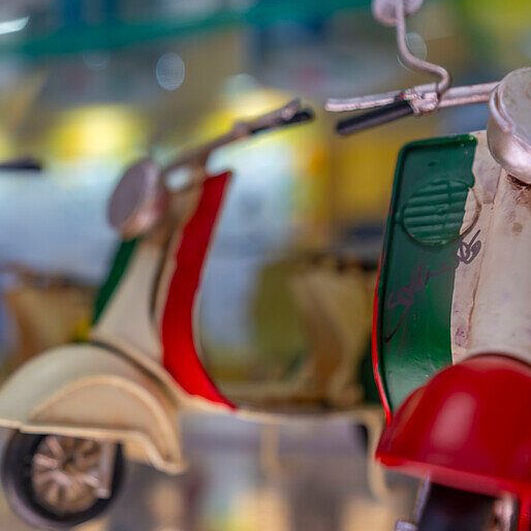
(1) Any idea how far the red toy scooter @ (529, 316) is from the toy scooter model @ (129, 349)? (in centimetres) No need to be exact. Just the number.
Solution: 8
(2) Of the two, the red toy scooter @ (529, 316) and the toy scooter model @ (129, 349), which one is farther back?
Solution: toy scooter model
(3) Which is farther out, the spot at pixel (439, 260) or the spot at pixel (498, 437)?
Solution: spot at pixel (439, 260)
